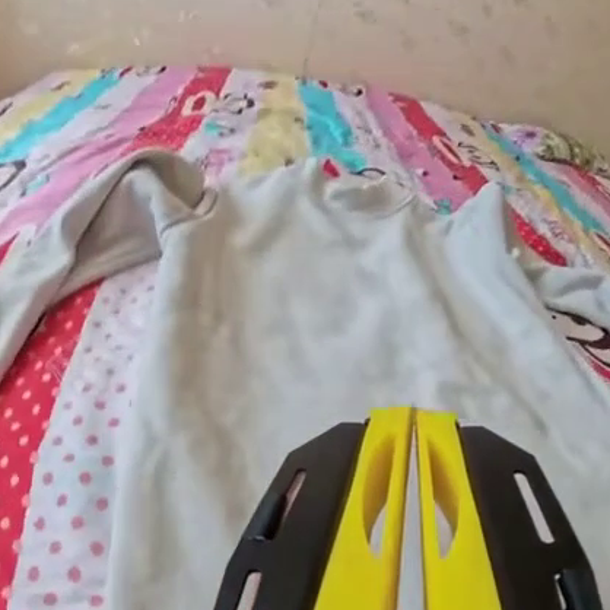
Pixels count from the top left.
Question: Which is closer: point (601, 110), point (269, 313)?
Answer: point (269, 313)

Question: Does the camera see point (202, 114) at a greater distance than point (369, 305)? Yes or no?
Answer: yes

Question: which of point (105, 597) and point (226, 180) does the camera see from farther away
Answer: point (226, 180)

Question: how far away is point (276, 418) from the camera in this shot
(Unit: millimetres)
Answer: about 303 mm

Question: How far does point (276, 418) sit from point (269, 313)? (Unit: millimetres)
Answer: about 126 mm

Question: How much is the distance from point (369, 305) to point (601, 110)? (Unit: millimetres)
Answer: about 1786 mm

